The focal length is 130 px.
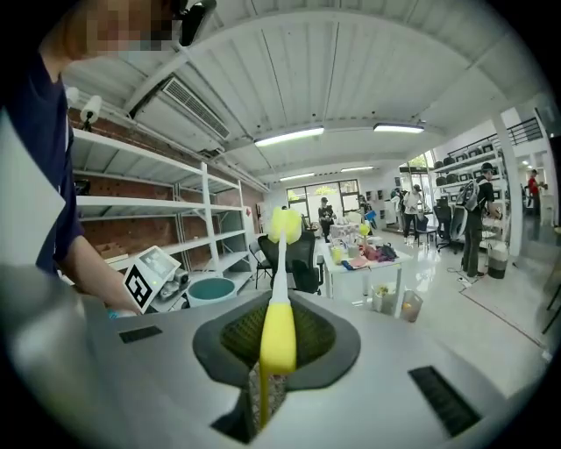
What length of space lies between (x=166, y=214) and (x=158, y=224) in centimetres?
17.8

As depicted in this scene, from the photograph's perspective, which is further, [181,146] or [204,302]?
[181,146]

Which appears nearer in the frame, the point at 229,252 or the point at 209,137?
the point at 209,137

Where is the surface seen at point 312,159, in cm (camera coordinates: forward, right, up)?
(382.4, 94.7, 203.3)

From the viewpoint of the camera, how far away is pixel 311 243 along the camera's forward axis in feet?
3.520

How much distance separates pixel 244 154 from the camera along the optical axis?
9.862ft

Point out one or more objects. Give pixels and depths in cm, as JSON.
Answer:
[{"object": "cup", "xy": [212, 288], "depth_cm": 21.8}]

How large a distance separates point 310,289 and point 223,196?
7.955 feet

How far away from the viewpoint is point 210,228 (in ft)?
4.902

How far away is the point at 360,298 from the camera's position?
139.7 centimetres

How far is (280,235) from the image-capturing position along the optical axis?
16.9 centimetres

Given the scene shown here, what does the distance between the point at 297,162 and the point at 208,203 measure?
3260 mm

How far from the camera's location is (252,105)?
154.1cm

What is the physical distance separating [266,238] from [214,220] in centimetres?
167.3

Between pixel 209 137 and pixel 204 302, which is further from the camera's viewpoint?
pixel 209 137

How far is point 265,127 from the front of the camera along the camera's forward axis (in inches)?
83.17

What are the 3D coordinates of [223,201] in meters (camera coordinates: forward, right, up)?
(2.642, -1.246, 0.490)

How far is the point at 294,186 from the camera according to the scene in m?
4.733
